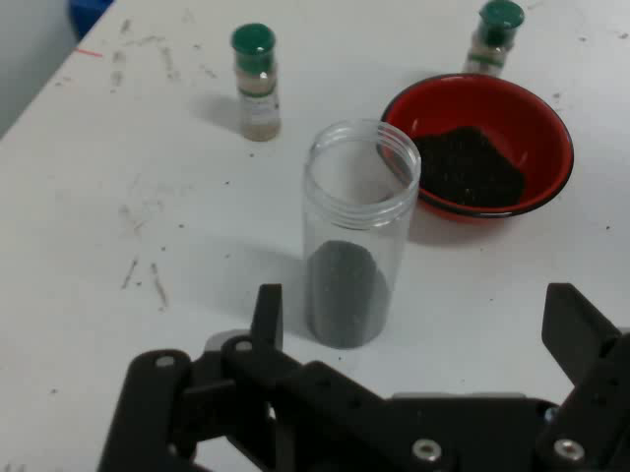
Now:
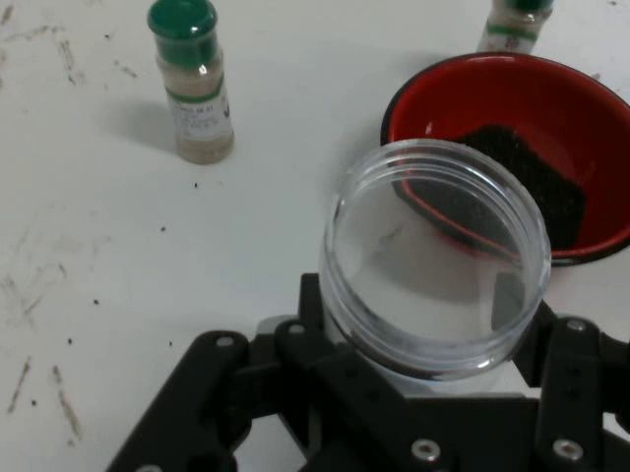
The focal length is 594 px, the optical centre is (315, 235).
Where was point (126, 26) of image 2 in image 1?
[210, 39]
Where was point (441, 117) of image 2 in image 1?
[424, 120]
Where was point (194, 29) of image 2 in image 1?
[260, 48]
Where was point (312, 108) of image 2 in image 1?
[339, 107]
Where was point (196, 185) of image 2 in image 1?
[252, 155]
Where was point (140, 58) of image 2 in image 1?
[218, 64]
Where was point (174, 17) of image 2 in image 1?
[248, 39]
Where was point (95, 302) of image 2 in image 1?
[180, 226]
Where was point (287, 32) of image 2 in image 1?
[327, 50]
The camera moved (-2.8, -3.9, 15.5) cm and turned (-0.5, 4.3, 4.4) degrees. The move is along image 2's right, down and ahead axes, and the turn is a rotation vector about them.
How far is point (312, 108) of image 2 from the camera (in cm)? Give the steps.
In image 1: (339, 107)
Lens distortion: small
With the camera's turn undone = (339, 107) rotated by (0.5, -4.3, -4.4) degrees = (284, 102)
Disparity in x = 284 - 312 = -28 px
Pixels from centre = 284 - 315 = -31 px
Depth = (focal length * move right - pixels from centre * move ahead) / disparity = (594 * (-2.8) - (-31) * 15.5) / (-28) = (-1663.2 - (-480.5)) / (-28) = -1182.7 / (-28) = 42.2 cm
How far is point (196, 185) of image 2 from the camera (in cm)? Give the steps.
In image 1: (252, 155)
Lens distortion: small
With the camera's turn undone = (252, 155) rotated by (0.5, -4.3, -4.4) degrees = (200, 156)
Disparity in y = 156 - 185 = -29 px
Pixels from centre = 156 - 235 = -79 px
Depth = (focal length * move down - pixels from centre * move ahead) / disparity = (594 * (-3.9) - (-79) * 15.5) / (-29) = (-2316.6 - (-1224.5)) / (-29) = -1092.1 / (-29) = 37.7 cm
